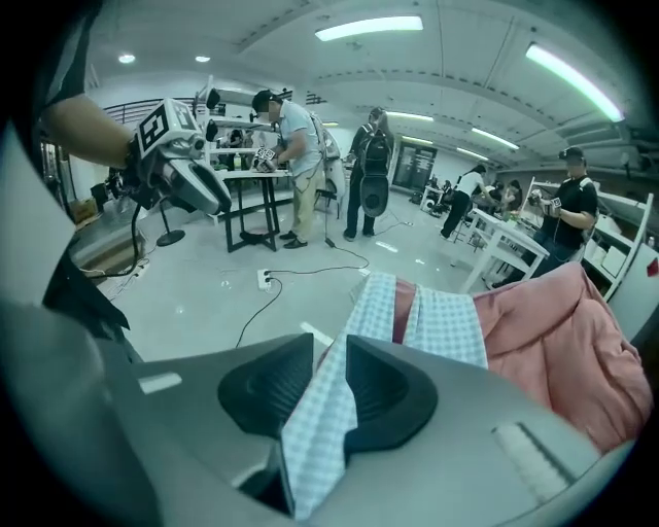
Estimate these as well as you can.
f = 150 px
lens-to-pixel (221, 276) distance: 4 feet
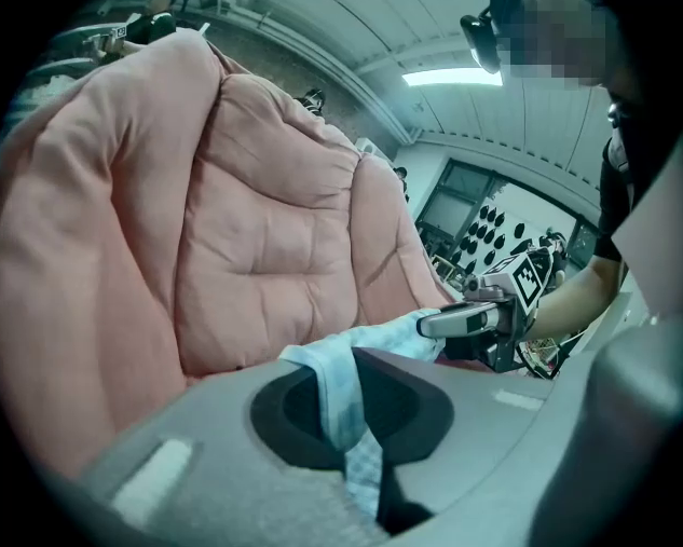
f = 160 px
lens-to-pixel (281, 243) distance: 1 foot
